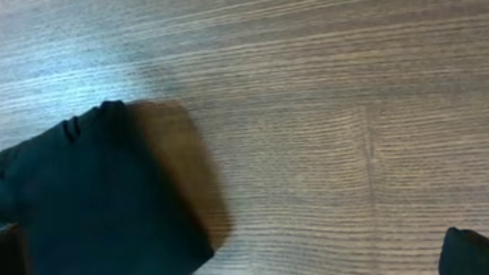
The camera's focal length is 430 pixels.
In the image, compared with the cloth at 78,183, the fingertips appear lower.
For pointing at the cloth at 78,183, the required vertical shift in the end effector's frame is down.
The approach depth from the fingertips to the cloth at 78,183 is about 15 cm.
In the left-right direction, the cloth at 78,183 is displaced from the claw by 11 cm to the left.
